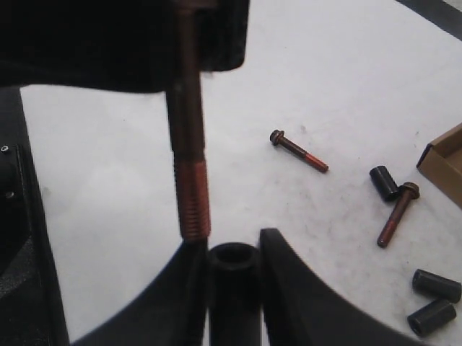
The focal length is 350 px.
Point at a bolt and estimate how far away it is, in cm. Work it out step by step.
Pixel: (409, 190)
Opposite edges: (385, 247), (413, 183)
Size in pixels = sqrt((413 - 385)^2 + (247 - 183)^2) = 70 px
Actual size: about 7.2 cm
Depth = focal length * actual size / size in pixels = 350 * 7.2 / 70 = 36.0 cm
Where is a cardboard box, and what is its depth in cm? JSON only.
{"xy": [440, 162], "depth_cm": 35.1}
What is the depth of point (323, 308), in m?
0.072
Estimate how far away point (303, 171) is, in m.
0.393
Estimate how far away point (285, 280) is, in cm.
8.4
